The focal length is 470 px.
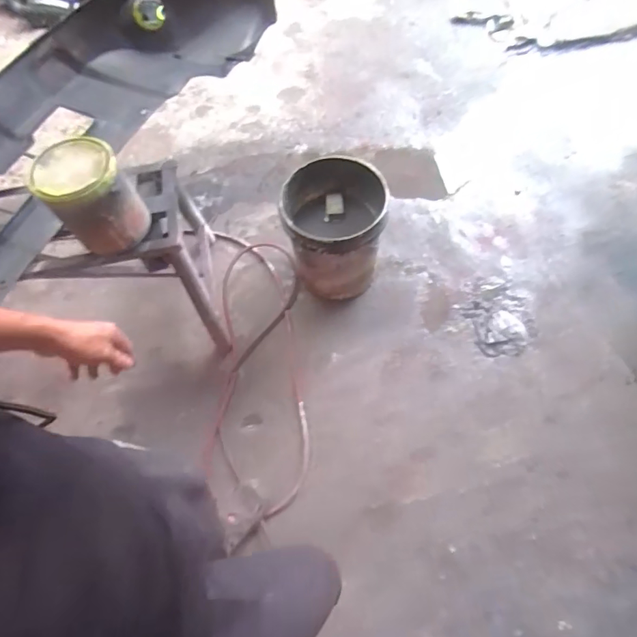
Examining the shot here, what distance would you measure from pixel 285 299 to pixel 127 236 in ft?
2.033

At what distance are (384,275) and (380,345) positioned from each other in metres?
0.235

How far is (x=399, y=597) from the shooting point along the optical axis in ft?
3.804

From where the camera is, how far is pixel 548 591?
1.158 metres

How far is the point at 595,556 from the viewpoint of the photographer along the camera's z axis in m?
1.168

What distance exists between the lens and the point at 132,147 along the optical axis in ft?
5.641

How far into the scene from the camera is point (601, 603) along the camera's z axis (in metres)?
1.138

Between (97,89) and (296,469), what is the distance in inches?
45.46

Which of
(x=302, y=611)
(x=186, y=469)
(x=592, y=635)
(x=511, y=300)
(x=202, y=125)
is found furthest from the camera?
(x=202, y=125)

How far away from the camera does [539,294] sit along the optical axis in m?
1.456

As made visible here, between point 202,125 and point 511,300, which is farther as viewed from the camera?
point 202,125

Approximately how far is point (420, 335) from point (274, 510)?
0.631 m

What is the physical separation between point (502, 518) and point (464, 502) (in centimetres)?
9.6

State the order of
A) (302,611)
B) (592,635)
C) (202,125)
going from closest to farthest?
1. (302,611)
2. (592,635)
3. (202,125)

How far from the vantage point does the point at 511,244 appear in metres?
1.524

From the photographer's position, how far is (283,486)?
1264mm

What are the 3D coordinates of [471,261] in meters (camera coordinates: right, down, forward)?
(0.501, -0.188, 1.502)

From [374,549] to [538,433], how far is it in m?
0.524

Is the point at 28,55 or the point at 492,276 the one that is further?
the point at 492,276

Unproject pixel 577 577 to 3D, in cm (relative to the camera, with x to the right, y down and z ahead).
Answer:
(61.1, 60.5, 116.0)

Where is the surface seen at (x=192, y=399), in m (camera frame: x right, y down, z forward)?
(-0.360, 0.225, 1.375)

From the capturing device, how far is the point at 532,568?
117.9 cm

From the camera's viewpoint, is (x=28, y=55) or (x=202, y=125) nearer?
(x=28, y=55)
